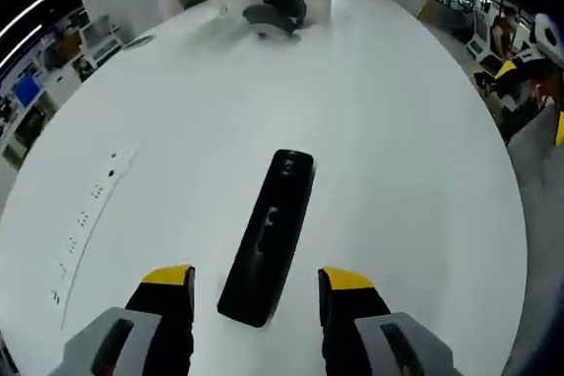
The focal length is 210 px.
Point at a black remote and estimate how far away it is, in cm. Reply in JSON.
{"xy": [250, 297], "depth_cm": 13.0}
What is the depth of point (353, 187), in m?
0.182
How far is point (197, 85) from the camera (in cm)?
31.7
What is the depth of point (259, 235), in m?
0.157
